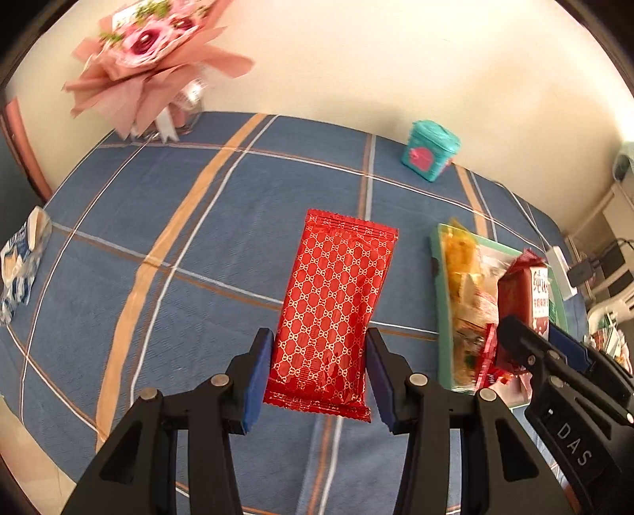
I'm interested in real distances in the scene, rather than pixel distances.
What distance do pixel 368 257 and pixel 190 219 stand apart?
239 mm

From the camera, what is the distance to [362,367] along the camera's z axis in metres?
0.114

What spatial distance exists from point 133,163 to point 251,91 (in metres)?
0.272

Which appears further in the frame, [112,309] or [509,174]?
[509,174]

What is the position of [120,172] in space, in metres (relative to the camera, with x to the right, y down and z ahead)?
(-0.352, -0.180, 0.306)

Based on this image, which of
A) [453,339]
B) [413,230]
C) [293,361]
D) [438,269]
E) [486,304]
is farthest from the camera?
[413,230]

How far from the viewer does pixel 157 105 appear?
9.22 inches

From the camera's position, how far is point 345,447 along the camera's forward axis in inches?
6.97

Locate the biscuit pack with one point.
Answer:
(531,293)

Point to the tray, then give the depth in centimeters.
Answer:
[440, 277], 25.7 centimeters

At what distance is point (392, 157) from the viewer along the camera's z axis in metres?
0.392

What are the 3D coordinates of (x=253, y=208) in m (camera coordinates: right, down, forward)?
(-0.078, -0.079, 0.291)

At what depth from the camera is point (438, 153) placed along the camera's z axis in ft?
1.064

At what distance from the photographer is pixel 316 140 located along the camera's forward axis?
38.6 cm

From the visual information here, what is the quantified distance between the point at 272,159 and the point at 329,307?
0.985 feet

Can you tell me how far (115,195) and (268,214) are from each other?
273mm

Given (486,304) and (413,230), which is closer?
(486,304)

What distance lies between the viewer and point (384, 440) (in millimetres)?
182

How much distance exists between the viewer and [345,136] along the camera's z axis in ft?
1.328
